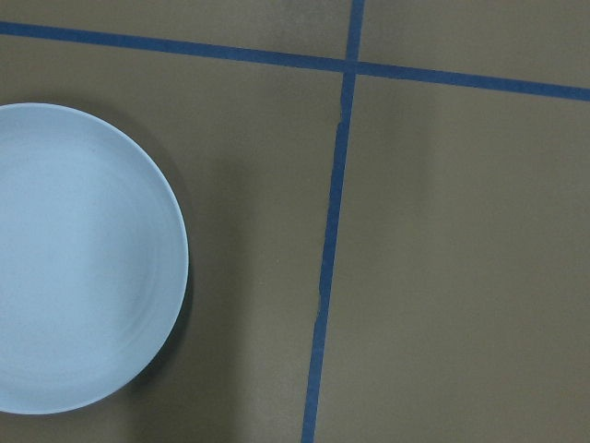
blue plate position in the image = (75, 259)
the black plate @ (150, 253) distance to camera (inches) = no black plate visible
